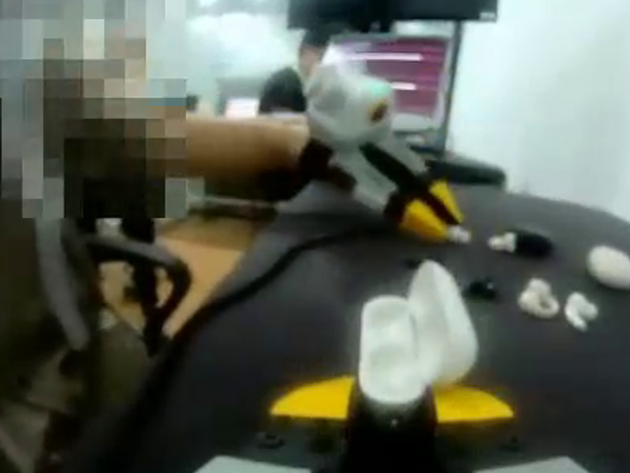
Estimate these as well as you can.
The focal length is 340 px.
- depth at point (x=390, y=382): 9.5 cm.
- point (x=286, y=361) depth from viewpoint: 14.7 cm.
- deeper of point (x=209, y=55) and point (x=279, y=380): Point (x=209, y=55).
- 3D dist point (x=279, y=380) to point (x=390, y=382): 5.7 cm.
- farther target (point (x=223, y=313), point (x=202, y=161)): Point (x=202, y=161).
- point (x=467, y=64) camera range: 185.7 cm.
